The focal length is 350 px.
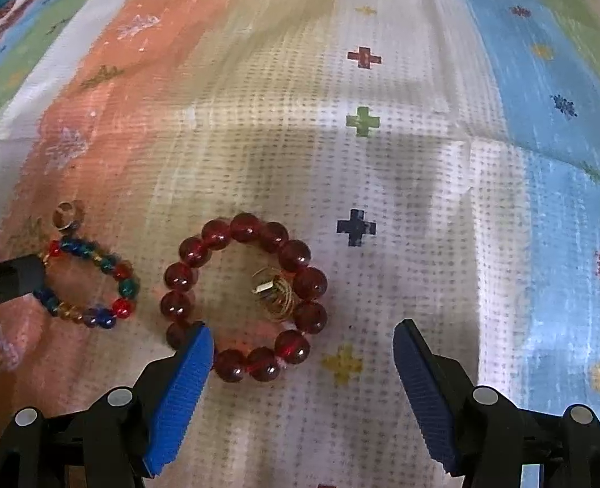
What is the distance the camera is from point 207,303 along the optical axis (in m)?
0.141

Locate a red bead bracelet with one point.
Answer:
(246, 296)

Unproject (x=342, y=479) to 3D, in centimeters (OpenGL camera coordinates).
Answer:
(1.6, -8.8, -10.9)

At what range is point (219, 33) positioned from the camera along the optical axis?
21.1 centimetres

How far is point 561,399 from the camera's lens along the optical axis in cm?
11.1

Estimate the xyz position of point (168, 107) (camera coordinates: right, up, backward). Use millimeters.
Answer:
(-78, 80, -185)

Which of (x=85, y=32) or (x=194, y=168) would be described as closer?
(x=194, y=168)

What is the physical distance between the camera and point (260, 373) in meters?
0.125

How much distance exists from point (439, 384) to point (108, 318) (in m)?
0.138

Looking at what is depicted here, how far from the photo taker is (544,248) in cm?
13.4

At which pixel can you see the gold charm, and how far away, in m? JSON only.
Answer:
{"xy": [274, 296], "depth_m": 0.138}

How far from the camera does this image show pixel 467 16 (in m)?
0.206

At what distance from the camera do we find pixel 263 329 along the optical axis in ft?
0.443

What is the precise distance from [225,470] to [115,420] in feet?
0.236

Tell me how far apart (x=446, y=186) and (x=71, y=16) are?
409mm

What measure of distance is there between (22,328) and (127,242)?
0.084 meters

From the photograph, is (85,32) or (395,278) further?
(85,32)

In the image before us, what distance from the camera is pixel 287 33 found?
0.659 feet

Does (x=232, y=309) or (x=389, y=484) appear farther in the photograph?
(x=232, y=309)
